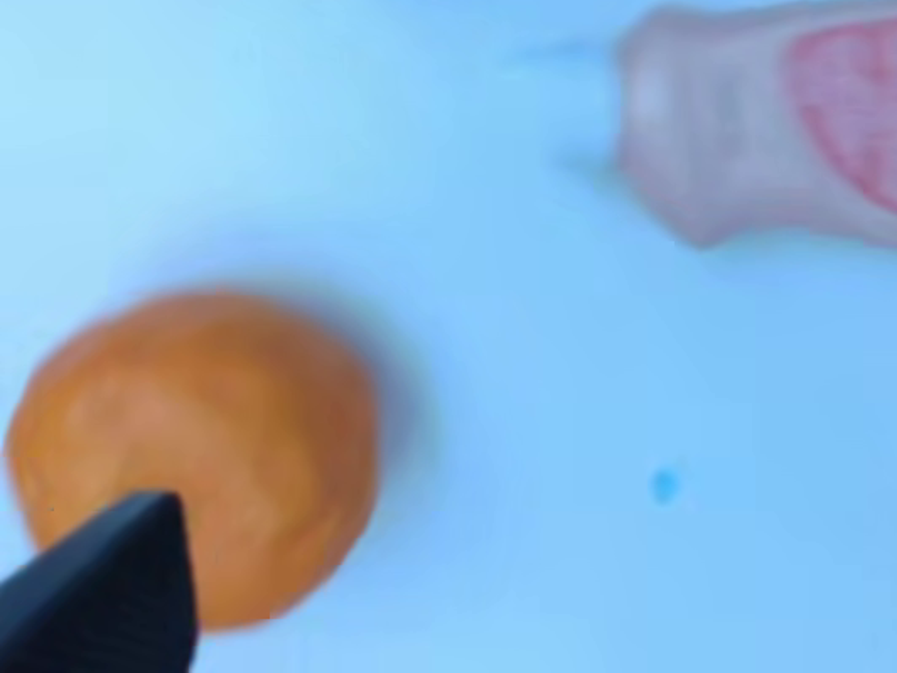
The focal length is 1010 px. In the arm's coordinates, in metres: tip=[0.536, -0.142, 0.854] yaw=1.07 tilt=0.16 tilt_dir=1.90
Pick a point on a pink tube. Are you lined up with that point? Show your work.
Pink tube: pixel (859, 123)
Going straight down, the gripper lands at: (497, 265)
Gap right in the image ≈ 0.073 m
Gap up in the image ≈ 0.035 m
Image right, in the arm's axes = (cos(yaw), sin(yaw)) = (cos(1.07), sin(1.07)) = (0.480, 0.877)
Image up, in the arm's axes = (-sin(yaw), cos(yaw)) = (-0.877, 0.480)
Move = gap right · image right + gap up · image up = 0.073 · (0.480, 0.877) + 0.035 · (-0.877, 0.480) = (0.004, 0.081) m
Goal = tip + move = (0.536, -0.142) + (0.004, 0.081) = (0.540, -0.061) m
Length of the move = √(0.004² + 0.081²) = 0.081 m
Lined up (within 0.02 m)? 0.081 ≥ 0.02, so no
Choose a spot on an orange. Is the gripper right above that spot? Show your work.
Orange: pixel (194, 446)
Going straight down, the gripper lands at: (497, 265)
Gap right in the image ≈ -0.059 m
Gap up in the image ≈ -0.019 m
Image right, in the arm's axes = (cos(yaw), sin(yaw)) = (cos(1.07), sin(1.07)) = (0.480, 0.877)
Image up, in the arm's axes = (-sin(yaw), cos(yaw)) = (-0.877, 0.480)
Move = gap right · image right + gap up · image up = -0.059 · (0.480, 0.877) + (-0.019) · (-0.877, 0.480) = (-0.012, -0.061) m
Goal = tip + move = (0.536, -0.142) + (-0.012, -0.061) = (0.524, -0.203) m
Length of the move = √((-0.012)² + (-0.061)²) = 0.062 m
Lined up (within 0.02 m)? 0.062 ≥ 0.02, so no
